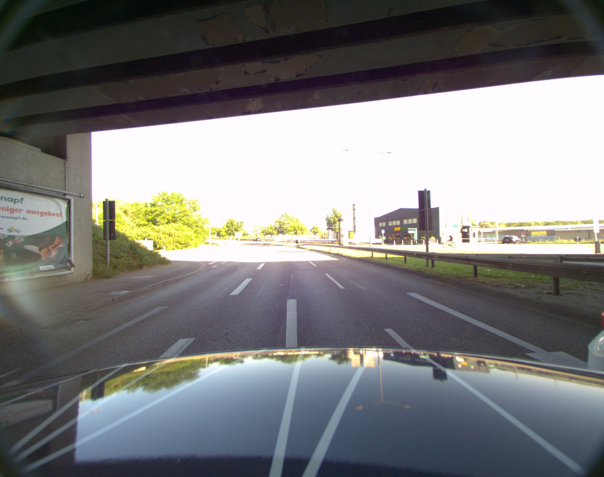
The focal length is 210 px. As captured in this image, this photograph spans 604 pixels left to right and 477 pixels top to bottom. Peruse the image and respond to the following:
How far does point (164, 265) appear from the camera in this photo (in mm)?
14535

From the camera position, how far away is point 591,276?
3785 millimetres

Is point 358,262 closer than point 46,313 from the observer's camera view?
No

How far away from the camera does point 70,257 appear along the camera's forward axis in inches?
299

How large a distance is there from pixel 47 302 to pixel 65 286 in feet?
6.98

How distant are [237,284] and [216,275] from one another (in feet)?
11.4

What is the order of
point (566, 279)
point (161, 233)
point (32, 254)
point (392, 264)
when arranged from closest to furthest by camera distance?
point (566, 279) → point (32, 254) → point (392, 264) → point (161, 233)

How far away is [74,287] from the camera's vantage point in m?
7.62

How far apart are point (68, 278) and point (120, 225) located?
46.1 meters

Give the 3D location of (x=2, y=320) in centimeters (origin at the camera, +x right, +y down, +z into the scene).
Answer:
(-646, 172, 455)

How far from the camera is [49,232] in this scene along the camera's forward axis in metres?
6.96

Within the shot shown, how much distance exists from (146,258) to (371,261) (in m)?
13.9

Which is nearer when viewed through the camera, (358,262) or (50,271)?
(50,271)

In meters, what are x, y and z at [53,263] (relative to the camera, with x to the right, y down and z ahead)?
(-8.25, 0.74, 7.02)

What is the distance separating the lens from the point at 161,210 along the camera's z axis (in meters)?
53.0

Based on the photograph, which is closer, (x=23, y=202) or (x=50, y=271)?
(x=23, y=202)

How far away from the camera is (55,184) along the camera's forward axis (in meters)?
7.25

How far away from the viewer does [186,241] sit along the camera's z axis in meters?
45.5

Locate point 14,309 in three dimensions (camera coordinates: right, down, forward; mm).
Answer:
(-7190, 1709, 5276)

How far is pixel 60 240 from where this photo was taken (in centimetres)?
727

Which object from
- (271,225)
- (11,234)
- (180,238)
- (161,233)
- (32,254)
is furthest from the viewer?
(271,225)

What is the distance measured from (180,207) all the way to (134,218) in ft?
38.2

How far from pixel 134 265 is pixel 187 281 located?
12.3 ft
